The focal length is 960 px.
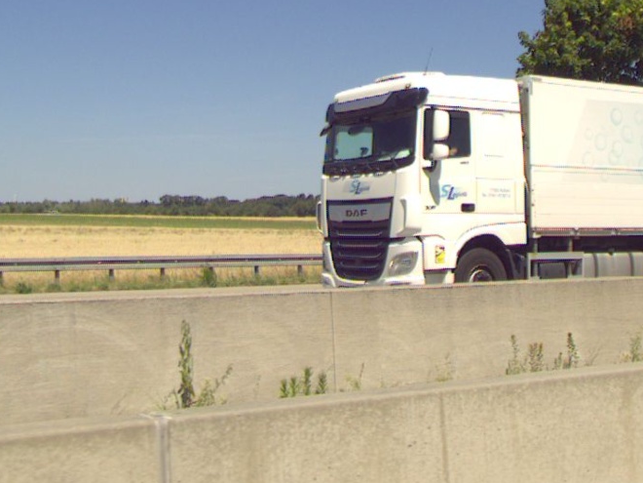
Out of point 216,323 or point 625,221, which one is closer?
point 216,323

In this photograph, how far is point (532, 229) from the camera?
14.9 meters

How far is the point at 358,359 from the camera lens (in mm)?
5950

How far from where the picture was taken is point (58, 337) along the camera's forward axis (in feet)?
16.2

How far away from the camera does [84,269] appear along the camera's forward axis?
84.0 ft

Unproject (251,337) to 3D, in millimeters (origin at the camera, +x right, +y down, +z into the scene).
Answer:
(-408, 527, 5567)

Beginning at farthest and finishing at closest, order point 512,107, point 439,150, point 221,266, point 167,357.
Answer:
1. point 221,266
2. point 439,150
3. point 512,107
4. point 167,357

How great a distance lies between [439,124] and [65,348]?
503 inches

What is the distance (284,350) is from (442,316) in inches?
48.4

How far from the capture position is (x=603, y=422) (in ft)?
12.7

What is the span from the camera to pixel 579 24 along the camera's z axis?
112ft

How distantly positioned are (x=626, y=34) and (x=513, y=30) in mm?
4216

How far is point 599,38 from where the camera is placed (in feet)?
113

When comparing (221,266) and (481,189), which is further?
(221,266)

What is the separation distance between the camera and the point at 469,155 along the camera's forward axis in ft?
48.0

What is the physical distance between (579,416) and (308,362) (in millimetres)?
2175

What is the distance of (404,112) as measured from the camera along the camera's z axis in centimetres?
1634

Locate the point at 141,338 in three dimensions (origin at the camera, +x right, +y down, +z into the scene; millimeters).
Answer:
(-978, 501, 5196)

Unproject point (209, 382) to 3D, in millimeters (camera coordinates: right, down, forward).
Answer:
(-622, 750, 5347)

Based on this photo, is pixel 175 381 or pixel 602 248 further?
pixel 602 248

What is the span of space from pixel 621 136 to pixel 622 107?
456 mm

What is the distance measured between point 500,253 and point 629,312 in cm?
733

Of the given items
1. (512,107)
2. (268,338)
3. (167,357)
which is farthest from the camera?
(512,107)
